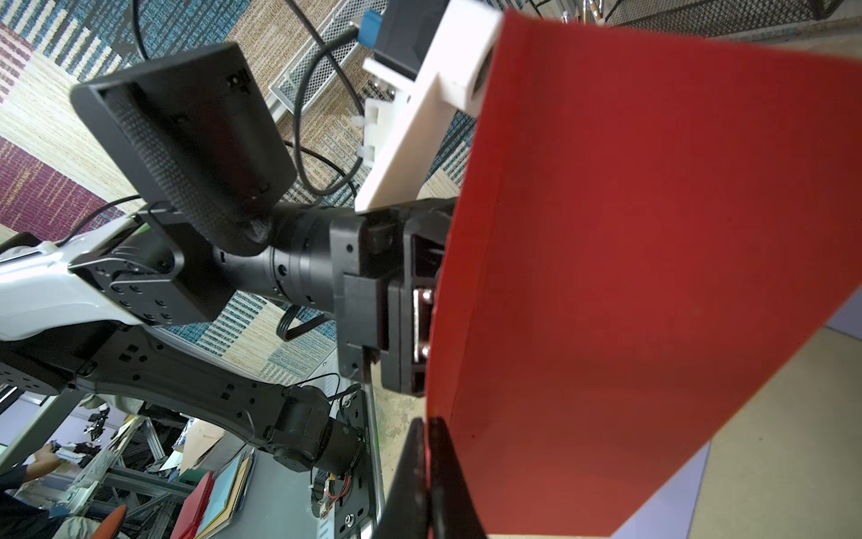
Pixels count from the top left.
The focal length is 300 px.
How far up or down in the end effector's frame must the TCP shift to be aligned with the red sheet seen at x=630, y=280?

4.9cm up

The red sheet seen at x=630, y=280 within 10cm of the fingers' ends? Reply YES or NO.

YES

